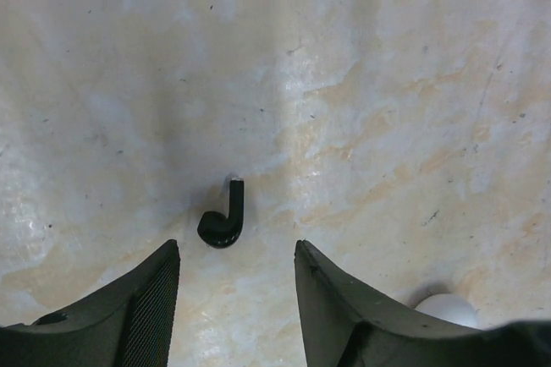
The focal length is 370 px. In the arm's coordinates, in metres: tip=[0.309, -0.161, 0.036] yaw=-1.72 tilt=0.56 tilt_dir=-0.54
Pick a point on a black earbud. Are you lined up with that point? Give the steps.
Black earbud: pixel (217, 228)
Going straight down, the gripper lands at: (229, 233)
Error right in the image: about -0.004 m
Error up in the image: about 0.002 m
Image right, in the arm's axes = (cos(yaw), sin(yaw)) = (cos(-1.72), sin(-1.72)) = (-0.149, -0.989)
Image up, in the arm's axes = (-sin(yaw), cos(yaw)) = (0.989, -0.149)
Move = error right * image right + error up * image up = -0.004 * (-0.149, -0.989) + 0.002 * (0.989, -0.149) = (0.003, 0.004) m
Target = tip + move = (0.309, -0.161) + (0.003, 0.004) = (0.312, -0.157) m
Length of the move = sqrt(0.003^2 + 0.004^2) = 0.005 m
Lined up (within 0.02 m)? 0.005 < 0.02, so yes
